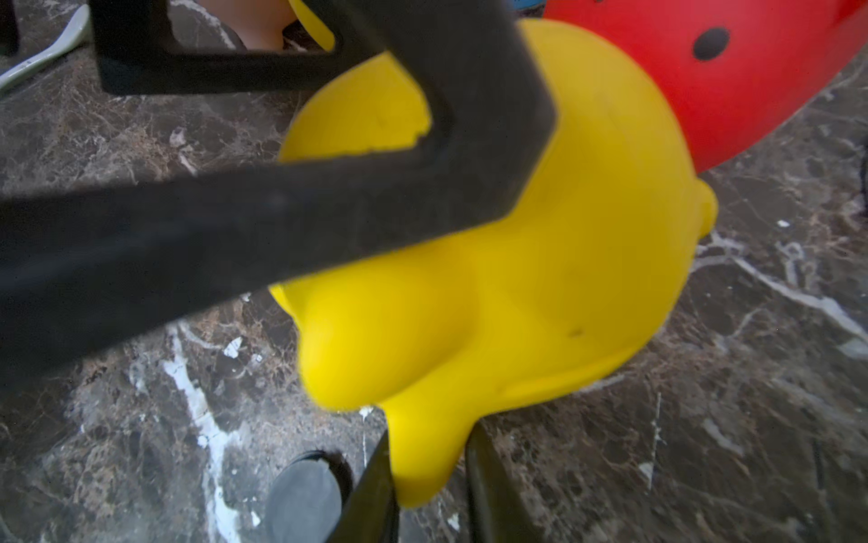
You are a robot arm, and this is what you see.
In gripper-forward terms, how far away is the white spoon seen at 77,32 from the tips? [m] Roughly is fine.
0.24
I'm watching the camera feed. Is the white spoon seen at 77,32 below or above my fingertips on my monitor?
above
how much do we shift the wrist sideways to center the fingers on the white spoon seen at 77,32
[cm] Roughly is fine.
left 29
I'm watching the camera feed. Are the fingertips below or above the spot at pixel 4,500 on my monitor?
above
